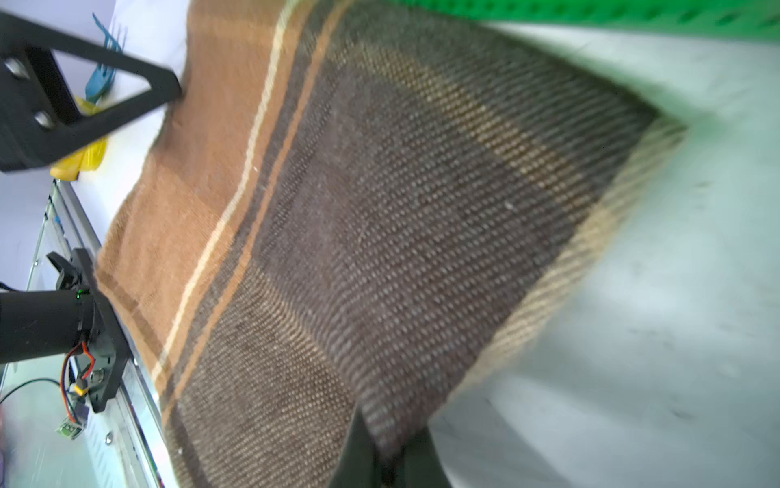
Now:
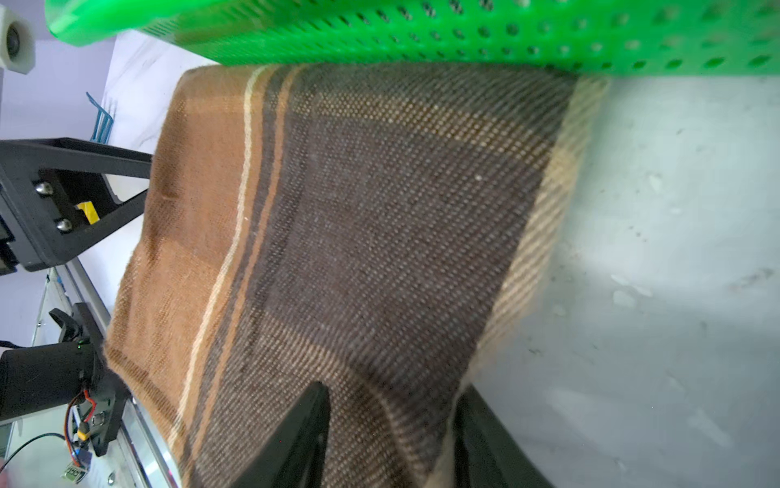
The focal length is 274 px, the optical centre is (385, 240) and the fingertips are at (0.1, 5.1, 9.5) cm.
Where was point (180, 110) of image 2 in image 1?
[196, 27]
